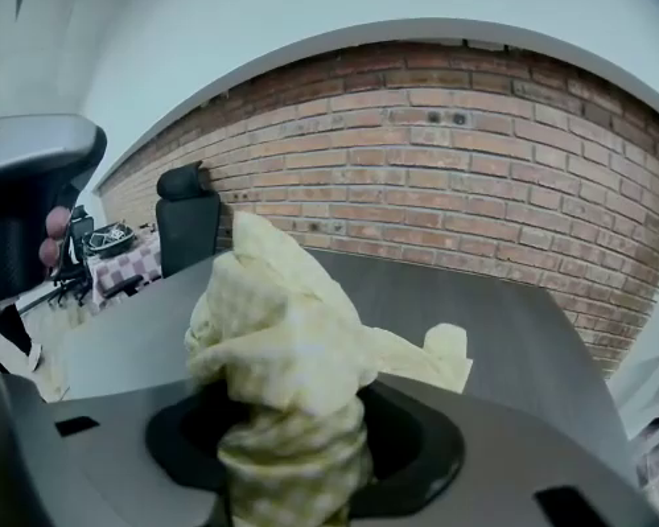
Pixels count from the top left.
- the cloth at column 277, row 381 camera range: 58 mm
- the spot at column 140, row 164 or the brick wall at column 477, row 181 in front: the brick wall at column 477, row 181
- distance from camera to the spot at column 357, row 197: 623 mm
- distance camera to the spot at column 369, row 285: 511 mm
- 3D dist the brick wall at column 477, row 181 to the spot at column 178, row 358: 794 mm
